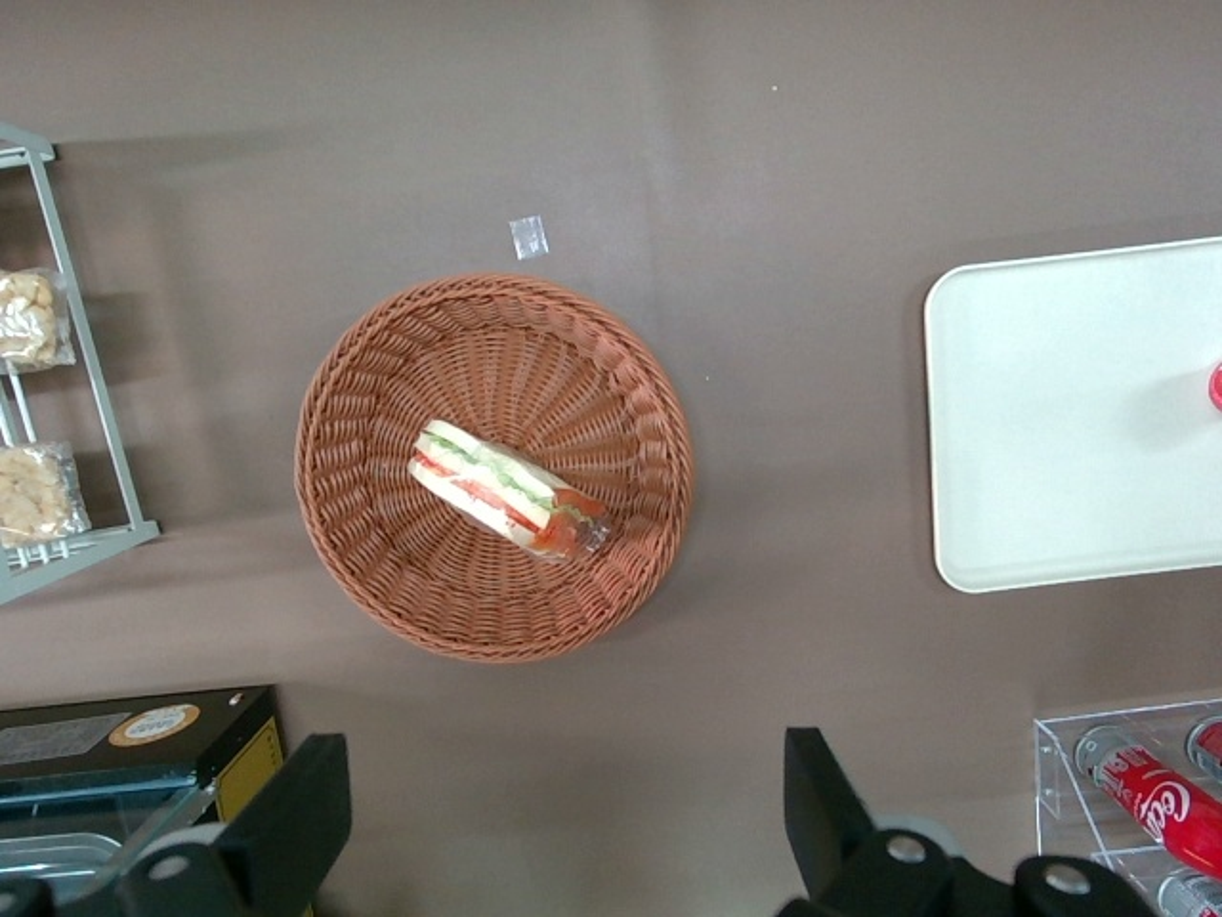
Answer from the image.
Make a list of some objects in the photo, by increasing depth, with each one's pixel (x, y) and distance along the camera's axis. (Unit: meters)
clear plastic piece: [35, 331], 0.498 m
wrapped sandwich: [516, 499], 0.502 m
clear plastic bin: [73, 843], 0.507 m
gray metal rack: [25, 570], 0.508 m
clear plastic container: [67, 862], 0.511 m
clear plastic piece: [41, 499], 0.514 m
black cardboard box: [84, 788], 0.516 m
clear plastic piece: [529, 237], 0.575 m
brown wicker basket: [533, 365], 0.580 m
white tray: [1075, 428], 0.593 m
clear plastic piece: [1075, 816], 0.651 m

